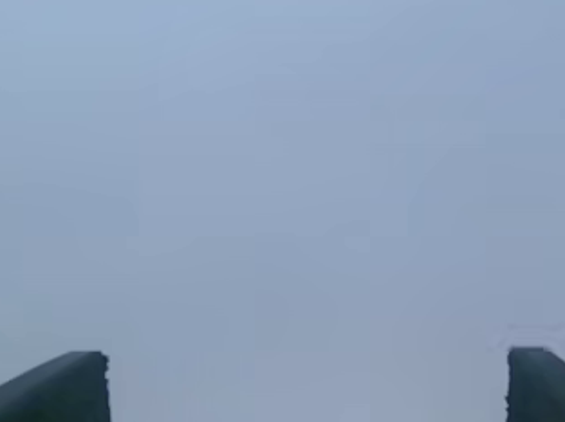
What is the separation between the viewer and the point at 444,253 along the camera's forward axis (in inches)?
11.70

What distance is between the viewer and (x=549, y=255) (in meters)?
0.297

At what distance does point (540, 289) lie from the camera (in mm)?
303

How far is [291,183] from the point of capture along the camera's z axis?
287 millimetres

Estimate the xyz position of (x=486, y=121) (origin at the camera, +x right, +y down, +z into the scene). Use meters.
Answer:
(0.083, -0.036, 0.278)

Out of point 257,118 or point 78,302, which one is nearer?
point 257,118

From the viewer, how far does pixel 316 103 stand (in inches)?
10.91

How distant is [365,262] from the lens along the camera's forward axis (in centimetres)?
29.8

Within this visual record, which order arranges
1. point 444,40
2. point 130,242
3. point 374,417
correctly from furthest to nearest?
point 374,417 → point 130,242 → point 444,40

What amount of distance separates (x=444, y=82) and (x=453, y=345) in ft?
0.394

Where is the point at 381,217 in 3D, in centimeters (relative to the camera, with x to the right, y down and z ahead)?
(4.2, 0.3, 29.2)

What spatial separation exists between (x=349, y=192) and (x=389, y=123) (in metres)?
0.033

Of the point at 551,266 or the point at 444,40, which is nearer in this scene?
the point at 444,40

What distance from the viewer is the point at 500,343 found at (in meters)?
0.313

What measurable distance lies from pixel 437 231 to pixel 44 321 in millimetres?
169

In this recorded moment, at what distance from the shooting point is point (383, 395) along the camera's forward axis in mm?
322

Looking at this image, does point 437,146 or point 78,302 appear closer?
point 437,146

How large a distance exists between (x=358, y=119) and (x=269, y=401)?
135 millimetres

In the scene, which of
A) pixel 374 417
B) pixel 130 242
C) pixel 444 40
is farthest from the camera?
pixel 374 417

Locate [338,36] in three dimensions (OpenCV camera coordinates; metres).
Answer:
(0.022, -0.067, 0.269)

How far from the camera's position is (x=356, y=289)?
303mm

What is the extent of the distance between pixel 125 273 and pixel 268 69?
0.103 meters

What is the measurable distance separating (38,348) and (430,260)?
17.1 centimetres
